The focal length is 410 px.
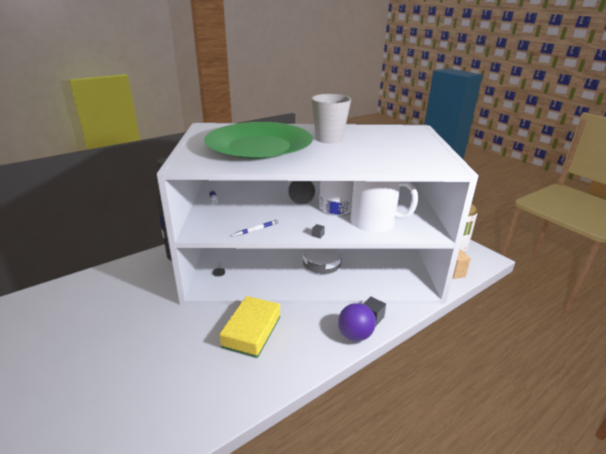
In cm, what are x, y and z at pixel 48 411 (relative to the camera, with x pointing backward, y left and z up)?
(-60.4, 37.2, -27.1)

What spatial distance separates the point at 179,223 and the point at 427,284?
1.686 feet

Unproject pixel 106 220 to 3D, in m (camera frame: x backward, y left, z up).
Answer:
(-1.246, 0.593, 0.019)

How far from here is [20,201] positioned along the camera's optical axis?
1.09 m

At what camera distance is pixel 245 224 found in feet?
2.61

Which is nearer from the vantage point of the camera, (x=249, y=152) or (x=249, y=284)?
(x=249, y=152)

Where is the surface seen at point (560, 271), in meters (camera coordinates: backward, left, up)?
(-2.339, -1.458, -0.255)

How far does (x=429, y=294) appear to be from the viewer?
0.83 metres

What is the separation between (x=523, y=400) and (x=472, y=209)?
108.5cm

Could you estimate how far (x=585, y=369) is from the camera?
5.715ft

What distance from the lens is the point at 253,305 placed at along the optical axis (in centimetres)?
75.8

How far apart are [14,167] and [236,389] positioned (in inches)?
33.37

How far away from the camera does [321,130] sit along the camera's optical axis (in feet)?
2.62

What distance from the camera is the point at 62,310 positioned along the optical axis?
78.8cm

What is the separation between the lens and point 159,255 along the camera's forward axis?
0.95m

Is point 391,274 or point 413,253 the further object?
point 413,253

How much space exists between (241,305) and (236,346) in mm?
83

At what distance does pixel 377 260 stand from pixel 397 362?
992 millimetres

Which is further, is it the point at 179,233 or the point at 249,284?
the point at 249,284

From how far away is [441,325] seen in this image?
6.400 feet

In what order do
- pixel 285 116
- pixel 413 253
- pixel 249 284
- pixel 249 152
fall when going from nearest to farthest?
pixel 249 152
pixel 249 284
pixel 413 253
pixel 285 116

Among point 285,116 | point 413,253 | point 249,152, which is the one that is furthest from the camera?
point 285,116

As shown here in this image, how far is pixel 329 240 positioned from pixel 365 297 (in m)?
0.15
